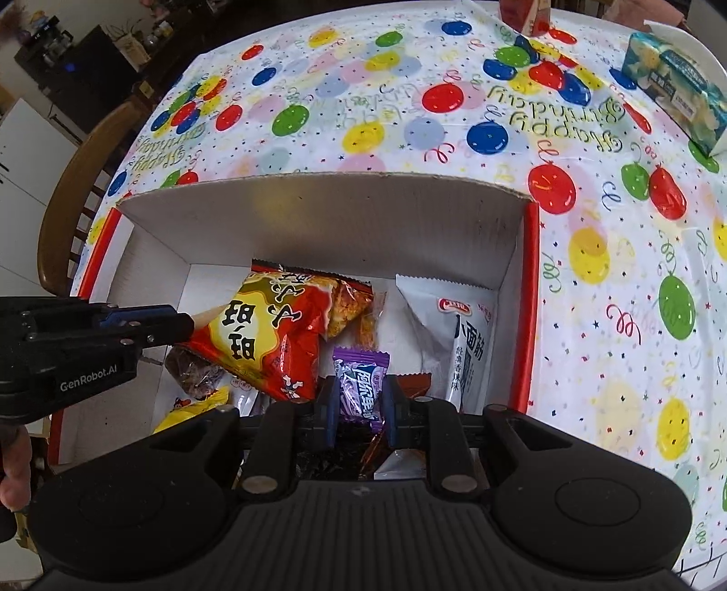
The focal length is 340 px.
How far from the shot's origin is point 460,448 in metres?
0.069

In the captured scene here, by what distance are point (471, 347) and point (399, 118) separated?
239 millimetres

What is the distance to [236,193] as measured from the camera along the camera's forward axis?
17.9cm

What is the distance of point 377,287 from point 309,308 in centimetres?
6.8

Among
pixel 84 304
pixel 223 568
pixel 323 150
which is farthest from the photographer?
pixel 323 150

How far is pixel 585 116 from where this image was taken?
0.251 meters

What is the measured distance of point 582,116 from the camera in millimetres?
252

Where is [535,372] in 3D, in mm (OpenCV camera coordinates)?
(116, 46, 200)

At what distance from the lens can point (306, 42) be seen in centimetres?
39.8

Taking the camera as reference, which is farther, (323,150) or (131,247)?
(323,150)

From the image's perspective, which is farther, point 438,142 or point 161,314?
point 438,142

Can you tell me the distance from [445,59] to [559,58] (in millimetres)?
142

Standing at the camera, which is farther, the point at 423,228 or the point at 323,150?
the point at 323,150

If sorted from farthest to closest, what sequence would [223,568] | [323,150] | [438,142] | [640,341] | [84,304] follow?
1. [323,150]
2. [438,142]
3. [640,341]
4. [84,304]
5. [223,568]

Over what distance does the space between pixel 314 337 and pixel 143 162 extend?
42.2 cm

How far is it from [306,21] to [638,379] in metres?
0.665

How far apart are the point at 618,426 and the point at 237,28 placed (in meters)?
3.336

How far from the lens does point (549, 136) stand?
25.2 cm

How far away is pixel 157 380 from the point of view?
26.4 cm

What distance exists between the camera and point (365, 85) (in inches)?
12.84

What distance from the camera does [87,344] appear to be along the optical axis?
0.115 meters

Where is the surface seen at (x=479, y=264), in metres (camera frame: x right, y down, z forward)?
(0.072, -0.023, 0.195)

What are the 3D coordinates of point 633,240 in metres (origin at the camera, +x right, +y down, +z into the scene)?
(0.220, -0.050, 0.205)
